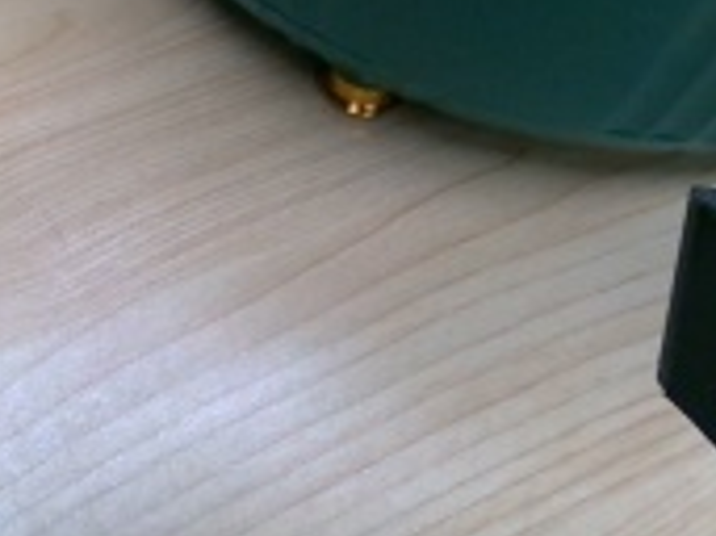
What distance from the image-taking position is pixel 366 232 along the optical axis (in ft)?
0.737

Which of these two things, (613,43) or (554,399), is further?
(554,399)

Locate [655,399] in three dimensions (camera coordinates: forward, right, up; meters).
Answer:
(0.216, 0.064, -0.028)

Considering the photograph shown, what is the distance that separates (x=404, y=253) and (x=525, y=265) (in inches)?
1.16

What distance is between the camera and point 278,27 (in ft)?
0.729

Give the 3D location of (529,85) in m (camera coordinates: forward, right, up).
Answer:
(0.201, 0.036, 0.039)

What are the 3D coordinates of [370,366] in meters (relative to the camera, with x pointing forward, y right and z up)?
(0.205, 0.002, -0.021)

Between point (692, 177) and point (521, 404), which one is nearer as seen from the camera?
point (521, 404)

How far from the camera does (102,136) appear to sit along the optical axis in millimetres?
223

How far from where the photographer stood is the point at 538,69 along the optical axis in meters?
0.196

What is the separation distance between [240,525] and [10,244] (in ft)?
0.268

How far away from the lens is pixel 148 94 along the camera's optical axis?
234mm

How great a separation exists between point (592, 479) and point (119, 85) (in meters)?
0.147

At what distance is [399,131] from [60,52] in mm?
94

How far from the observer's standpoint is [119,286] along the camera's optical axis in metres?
0.201

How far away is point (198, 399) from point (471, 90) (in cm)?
9.1

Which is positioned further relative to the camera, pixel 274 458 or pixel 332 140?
pixel 332 140

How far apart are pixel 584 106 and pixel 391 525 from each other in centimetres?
9.7

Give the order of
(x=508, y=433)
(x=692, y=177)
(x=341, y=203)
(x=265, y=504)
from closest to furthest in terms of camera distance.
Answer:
1. (x=265, y=504)
2. (x=508, y=433)
3. (x=341, y=203)
4. (x=692, y=177)

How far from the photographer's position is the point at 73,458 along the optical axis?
178 millimetres

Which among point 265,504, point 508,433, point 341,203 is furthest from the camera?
point 341,203

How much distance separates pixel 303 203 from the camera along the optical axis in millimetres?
225

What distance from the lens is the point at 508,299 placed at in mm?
223
